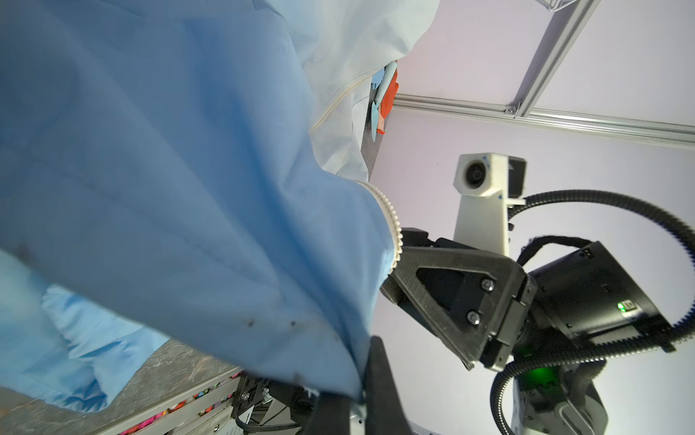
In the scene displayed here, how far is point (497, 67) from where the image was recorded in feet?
2.07

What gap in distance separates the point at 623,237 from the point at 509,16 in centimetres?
58.1

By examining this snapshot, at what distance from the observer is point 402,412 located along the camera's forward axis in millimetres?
64

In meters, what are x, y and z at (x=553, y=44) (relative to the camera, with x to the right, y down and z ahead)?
(0.430, -0.340, 0.520)

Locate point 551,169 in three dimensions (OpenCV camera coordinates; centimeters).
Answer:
(56.5, -11.8, 68.8)

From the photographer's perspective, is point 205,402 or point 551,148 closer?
point 205,402

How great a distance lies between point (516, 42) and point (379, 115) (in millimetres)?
343

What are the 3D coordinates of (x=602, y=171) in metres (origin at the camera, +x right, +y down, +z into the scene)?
(0.672, -0.108, 0.653)

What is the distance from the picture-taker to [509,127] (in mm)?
737

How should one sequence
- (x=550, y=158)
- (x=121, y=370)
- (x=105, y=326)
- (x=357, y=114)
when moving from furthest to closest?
(x=550, y=158)
(x=357, y=114)
(x=121, y=370)
(x=105, y=326)

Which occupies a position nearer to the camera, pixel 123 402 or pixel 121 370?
pixel 121 370

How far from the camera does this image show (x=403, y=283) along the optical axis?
125 millimetres

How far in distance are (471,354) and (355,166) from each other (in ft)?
1.18

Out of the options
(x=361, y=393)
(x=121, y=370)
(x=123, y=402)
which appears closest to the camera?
(x=361, y=393)

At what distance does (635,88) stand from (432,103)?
1.513 ft

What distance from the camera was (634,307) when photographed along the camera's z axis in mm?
136

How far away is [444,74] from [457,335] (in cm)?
75.4

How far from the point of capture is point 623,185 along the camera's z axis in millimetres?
635

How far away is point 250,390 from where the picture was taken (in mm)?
388

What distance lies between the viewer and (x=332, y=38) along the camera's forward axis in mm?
296

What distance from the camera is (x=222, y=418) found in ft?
1.15

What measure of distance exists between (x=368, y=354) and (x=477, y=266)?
0.263ft

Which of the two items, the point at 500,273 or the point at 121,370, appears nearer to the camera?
the point at 500,273
